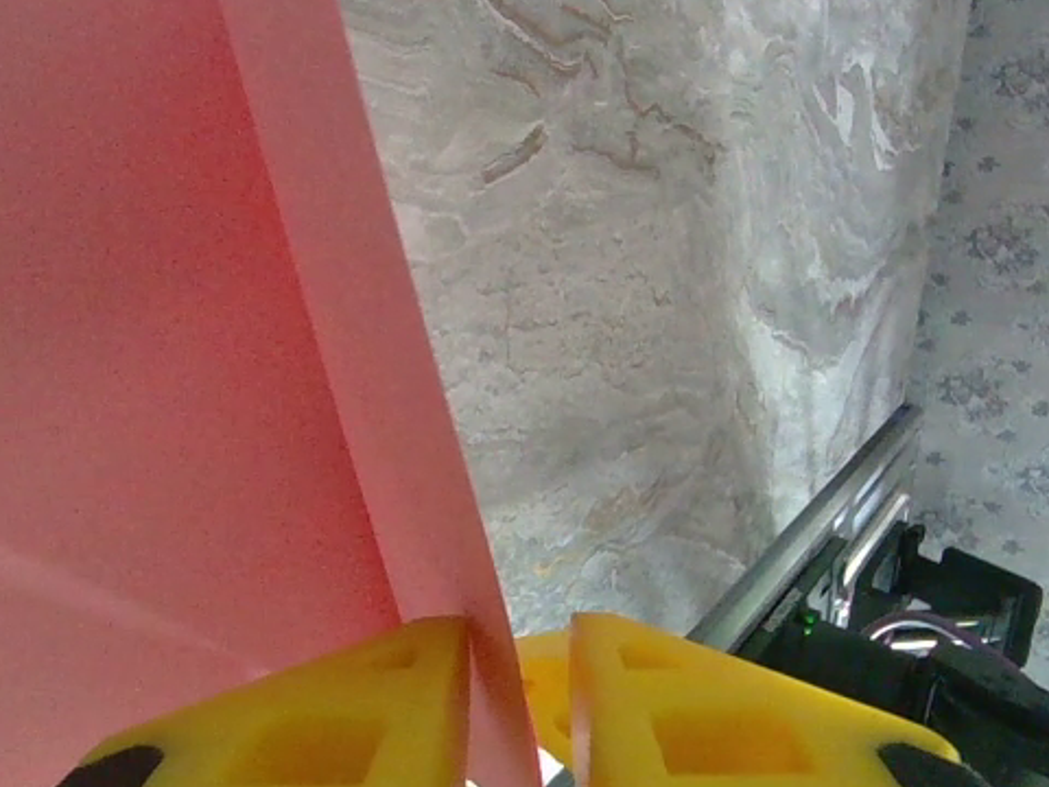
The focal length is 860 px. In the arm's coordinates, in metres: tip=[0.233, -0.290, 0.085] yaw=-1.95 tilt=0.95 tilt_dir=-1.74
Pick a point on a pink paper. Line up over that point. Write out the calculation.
Pink paper: at (127, 449)
Spot straight below the gripper: (189, 511)
Gap right in the image ≈ -0.007 m
Gap up in the image ≈ 0.011 m
Image right, in the arm's axes = (cos(yaw), sin(yaw)) = (cos(-1.95), sin(-1.95)) = (-0.370, -0.929)
Image up, in the arm's axes = (-sin(yaw), cos(yaw)) = (0.929, -0.370)
Move = gap right * image right + gap up * image up = -0.007 * (-0.370, -0.929) + 0.011 * (0.929, -0.370) = (0.013, 0.002) m
Target = tip + move = (0.233, -0.290) + (0.013, 0.002) = (0.246, -0.288) m
Distance to move = sqrt(0.013^2 + 0.002^2) = 0.013 m
Already lined up (within 0.02 m)? 0.013 < 0.02, so yes
